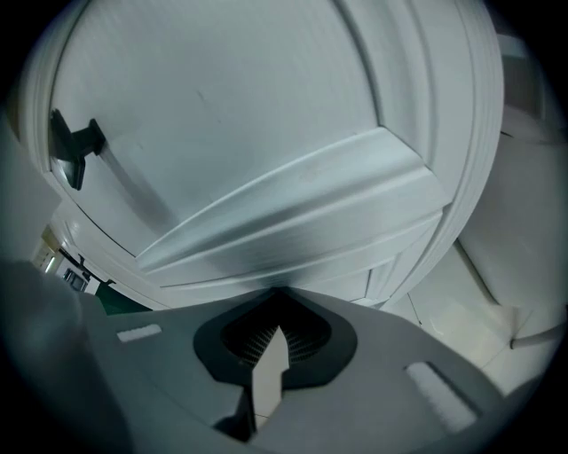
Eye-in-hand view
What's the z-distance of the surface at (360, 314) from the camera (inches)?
2.3 inches.
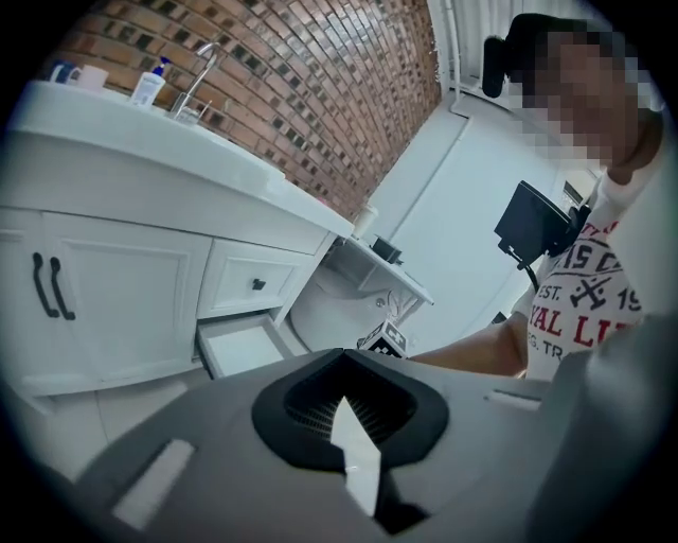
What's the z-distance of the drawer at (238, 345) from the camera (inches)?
17.1 inches.
